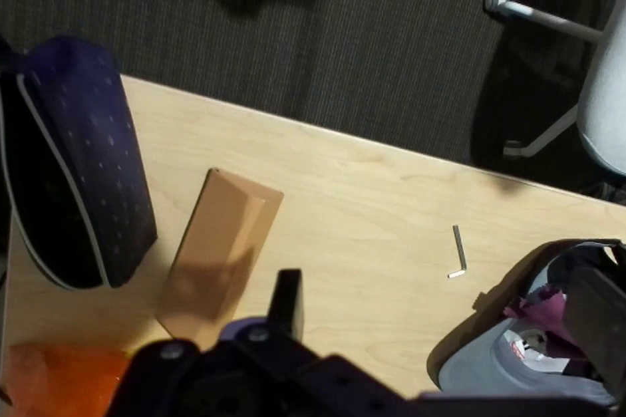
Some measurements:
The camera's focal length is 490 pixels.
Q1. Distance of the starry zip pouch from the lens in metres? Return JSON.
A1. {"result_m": 0.322}

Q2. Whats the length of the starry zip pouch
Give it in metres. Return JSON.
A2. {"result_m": 0.179}

